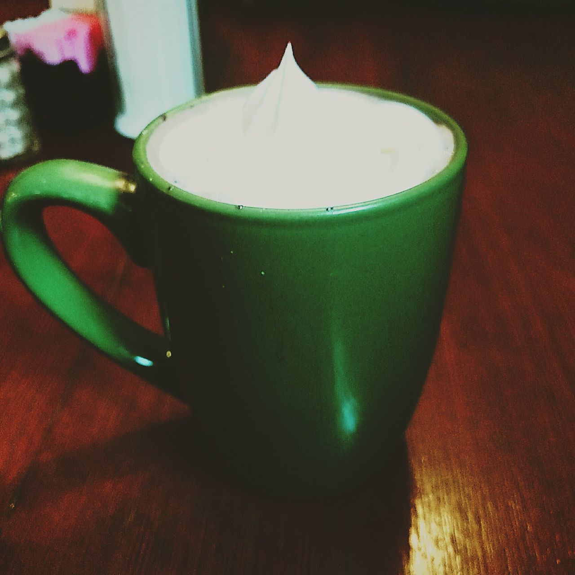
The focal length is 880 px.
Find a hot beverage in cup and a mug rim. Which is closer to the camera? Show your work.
Hot beverage in cup: pixel (298, 146), depth ~ 23.9 cm
Mug rim: pixel (320, 211), depth ~ 20.8 cm
Compare the depths: 20.8 < 23.9
Closer to the camera: mug rim
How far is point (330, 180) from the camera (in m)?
0.225
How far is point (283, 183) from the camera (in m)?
0.224
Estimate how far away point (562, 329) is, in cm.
31.9
